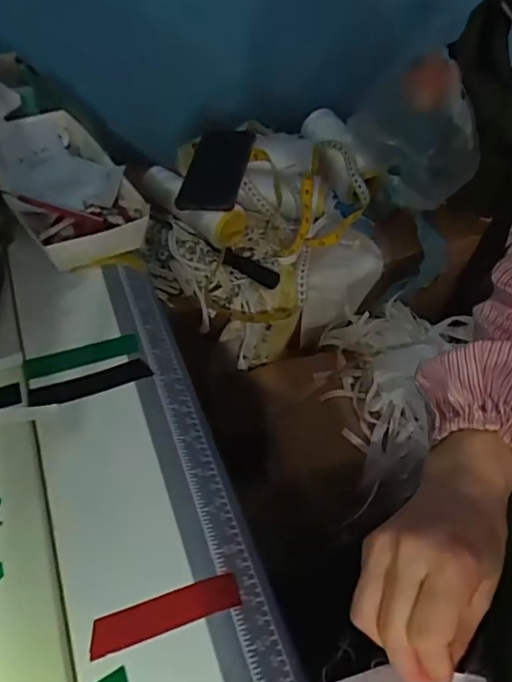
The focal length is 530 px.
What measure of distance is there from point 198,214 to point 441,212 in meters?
0.333

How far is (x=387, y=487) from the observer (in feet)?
2.165

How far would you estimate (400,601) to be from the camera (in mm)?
280

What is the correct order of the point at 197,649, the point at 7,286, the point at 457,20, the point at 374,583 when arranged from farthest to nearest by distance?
1. the point at 457,20
2. the point at 7,286
3. the point at 374,583
4. the point at 197,649

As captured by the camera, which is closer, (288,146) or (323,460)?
(323,460)

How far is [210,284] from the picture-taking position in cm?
66.7

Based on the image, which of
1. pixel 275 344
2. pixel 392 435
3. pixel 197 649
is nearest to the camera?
pixel 197 649

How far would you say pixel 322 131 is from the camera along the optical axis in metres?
0.887

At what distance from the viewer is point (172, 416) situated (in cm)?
34.9

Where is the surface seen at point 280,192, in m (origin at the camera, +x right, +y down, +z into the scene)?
(0.033, -0.201, 0.713)

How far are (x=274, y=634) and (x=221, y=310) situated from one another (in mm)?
417

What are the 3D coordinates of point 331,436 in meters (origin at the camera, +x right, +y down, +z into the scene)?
(0.098, 0.124, 0.684)

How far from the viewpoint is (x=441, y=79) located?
0.663 m

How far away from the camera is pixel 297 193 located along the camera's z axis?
0.773m

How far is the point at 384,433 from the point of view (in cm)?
65.2

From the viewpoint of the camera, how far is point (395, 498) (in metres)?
0.658

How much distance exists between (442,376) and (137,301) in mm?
239

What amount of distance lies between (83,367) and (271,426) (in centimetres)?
36.7

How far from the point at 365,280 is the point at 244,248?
0.563 feet

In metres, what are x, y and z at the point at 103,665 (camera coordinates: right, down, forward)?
(-0.072, 0.154, 0.251)

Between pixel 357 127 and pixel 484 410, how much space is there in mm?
646

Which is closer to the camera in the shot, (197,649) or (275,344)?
(197,649)

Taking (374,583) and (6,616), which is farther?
(374,583)
